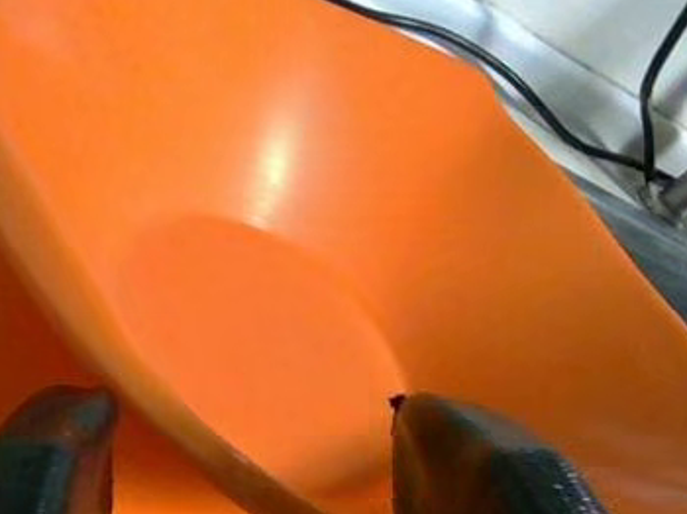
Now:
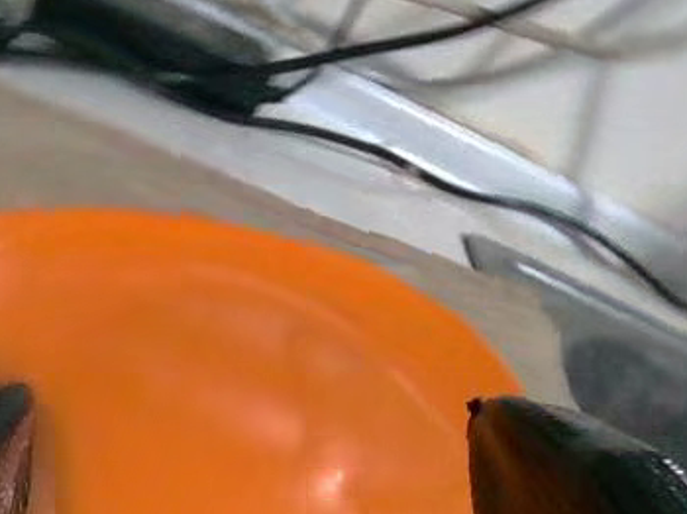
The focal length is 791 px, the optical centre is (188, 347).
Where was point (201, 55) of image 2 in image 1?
out of view
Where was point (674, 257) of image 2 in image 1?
[571, 90]
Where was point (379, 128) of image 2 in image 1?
out of view
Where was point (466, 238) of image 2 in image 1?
hidden
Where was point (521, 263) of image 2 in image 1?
hidden
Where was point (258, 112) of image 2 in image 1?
out of view
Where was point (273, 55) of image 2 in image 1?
out of view
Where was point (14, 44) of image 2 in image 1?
out of view
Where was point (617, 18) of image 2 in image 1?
out of view
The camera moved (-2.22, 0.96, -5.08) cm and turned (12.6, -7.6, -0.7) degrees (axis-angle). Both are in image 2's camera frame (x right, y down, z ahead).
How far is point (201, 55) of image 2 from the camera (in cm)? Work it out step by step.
Match in image 1: out of view, so can't triangulate
Depth ≈ 42.3 cm
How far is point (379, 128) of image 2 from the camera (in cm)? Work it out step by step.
Match in image 1: out of view, so can't triangulate
Depth ≈ 48.9 cm
